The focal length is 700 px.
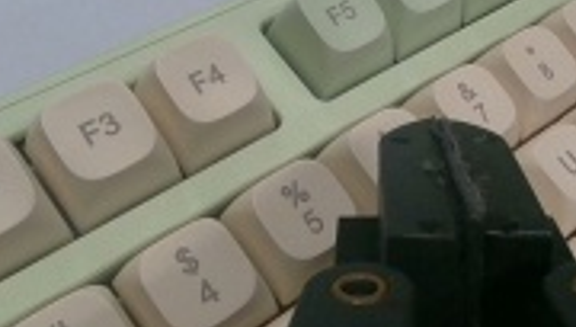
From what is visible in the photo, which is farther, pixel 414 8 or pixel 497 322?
pixel 414 8

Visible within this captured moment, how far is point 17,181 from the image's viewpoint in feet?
0.33

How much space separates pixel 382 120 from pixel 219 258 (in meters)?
0.04

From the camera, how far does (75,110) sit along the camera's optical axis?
107mm

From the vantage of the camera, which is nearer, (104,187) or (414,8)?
(104,187)

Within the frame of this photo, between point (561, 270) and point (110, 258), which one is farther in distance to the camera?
point (110, 258)

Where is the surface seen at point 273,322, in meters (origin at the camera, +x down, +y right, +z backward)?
(0.023, -0.002, -0.102)

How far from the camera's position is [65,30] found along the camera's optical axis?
0.17 metres

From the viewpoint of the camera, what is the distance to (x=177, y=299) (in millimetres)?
97

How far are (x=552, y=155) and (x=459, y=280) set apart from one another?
57 millimetres

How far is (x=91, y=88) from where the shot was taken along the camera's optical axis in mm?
109

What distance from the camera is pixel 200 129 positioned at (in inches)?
4.38

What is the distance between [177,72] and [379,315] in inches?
2.45

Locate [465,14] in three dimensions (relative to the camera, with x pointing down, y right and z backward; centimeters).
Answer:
(-3.0, 3.6, -13.9)

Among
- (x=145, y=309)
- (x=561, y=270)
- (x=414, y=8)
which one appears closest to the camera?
(x=561, y=270)

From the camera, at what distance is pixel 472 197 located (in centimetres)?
7.9

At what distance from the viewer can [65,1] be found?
0.17m

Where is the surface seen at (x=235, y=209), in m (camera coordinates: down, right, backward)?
(0.007, -0.008, -0.105)

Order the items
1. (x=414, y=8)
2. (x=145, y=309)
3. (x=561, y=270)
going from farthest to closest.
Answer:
(x=414, y=8)
(x=145, y=309)
(x=561, y=270)

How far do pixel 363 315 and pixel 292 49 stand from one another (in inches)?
2.87

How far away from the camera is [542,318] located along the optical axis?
6.9cm

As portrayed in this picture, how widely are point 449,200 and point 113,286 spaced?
0.173 feet
